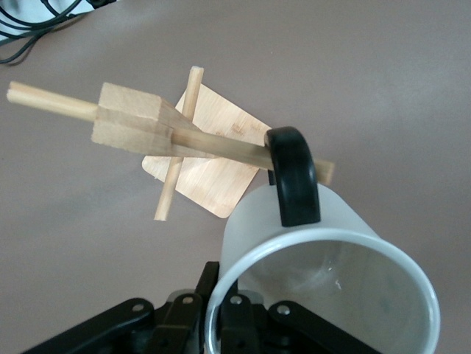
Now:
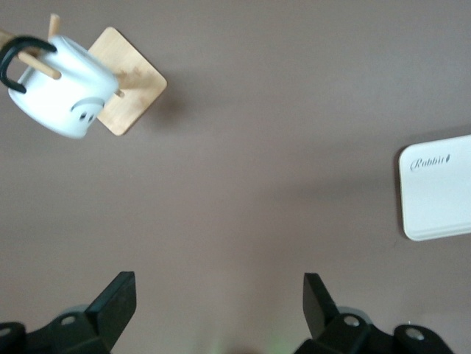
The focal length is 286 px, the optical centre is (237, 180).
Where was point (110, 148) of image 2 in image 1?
[214, 237]
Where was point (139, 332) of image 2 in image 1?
out of view
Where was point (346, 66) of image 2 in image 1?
out of view
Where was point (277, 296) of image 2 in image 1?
out of view
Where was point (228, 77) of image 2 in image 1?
[354, 111]
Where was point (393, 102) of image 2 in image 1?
out of view
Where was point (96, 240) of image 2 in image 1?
out of view
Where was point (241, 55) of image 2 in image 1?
[365, 81]
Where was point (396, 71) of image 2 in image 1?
out of view
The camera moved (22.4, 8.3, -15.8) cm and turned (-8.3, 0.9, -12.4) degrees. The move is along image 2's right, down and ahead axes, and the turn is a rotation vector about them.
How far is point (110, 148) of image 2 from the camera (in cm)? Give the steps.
Same point in image 1: (214, 237)
Lens distortion: small
Corrected for the turn = (214, 237) rotated by (8.3, -0.9, 12.4) degrees = (203, 189)
Disparity in x = 203 - 110 = 93 px
Pixels from centre = 203 - 237 = -34 px
Depth = (focal length · move right - pixels from centre · move ahead) / disparity = (286 · 22.4 - (-34) · (-15.8)) / 93 = (6406.4 - 537.2) / 93 = 5869.2 / 93 = 63.1 cm
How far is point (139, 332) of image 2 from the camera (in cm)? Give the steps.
Same point in image 1: out of view, so can't triangulate
Depth by eye ≈ 70.7 cm
